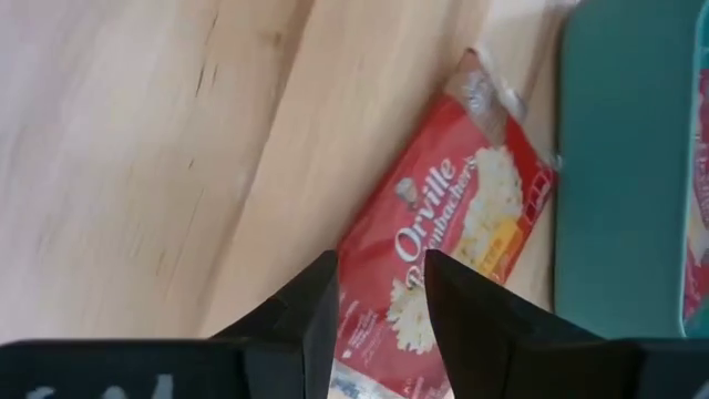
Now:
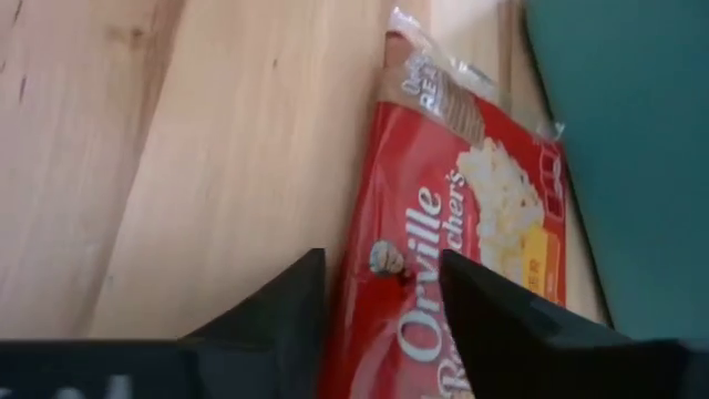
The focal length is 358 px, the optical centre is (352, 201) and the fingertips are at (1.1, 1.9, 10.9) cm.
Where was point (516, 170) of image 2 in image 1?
[515, 176]
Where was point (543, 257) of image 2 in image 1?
[507, 241]
